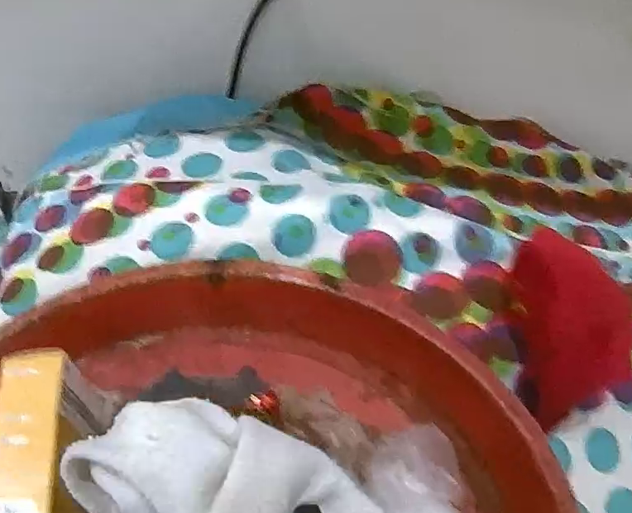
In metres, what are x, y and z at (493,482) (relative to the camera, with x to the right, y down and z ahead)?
(0.083, 0.095, 0.201)

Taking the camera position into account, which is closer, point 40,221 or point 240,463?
point 240,463

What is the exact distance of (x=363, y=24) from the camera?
1.061 feet

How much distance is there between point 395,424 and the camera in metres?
0.224

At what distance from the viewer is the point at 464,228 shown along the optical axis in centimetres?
28.7

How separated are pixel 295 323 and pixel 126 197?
0.423ft

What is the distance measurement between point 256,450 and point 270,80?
30.5cm

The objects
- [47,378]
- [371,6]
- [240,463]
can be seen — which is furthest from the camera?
[371,6]

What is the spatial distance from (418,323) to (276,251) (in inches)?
3.59

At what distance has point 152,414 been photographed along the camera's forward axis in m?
0.117

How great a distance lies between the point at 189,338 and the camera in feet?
0.811

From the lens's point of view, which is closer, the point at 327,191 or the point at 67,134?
the point at 327,191

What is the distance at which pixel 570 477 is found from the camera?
21.1 centimetres

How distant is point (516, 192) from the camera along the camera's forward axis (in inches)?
13.34

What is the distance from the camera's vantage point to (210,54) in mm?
345

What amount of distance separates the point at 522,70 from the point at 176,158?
249 mm

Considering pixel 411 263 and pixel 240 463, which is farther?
pixel 411 263

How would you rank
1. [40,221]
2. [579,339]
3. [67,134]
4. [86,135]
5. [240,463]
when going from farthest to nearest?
[67,134] → [86,135] → [40,221] → [579,339] → [240,463]

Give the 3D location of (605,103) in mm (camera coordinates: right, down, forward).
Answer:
(224, -130, 335)

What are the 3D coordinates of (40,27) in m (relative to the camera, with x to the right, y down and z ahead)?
(-0.193, -0.189, 0.319)

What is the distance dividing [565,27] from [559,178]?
0.114 m

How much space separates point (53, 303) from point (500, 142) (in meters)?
0.322

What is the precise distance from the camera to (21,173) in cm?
43.3
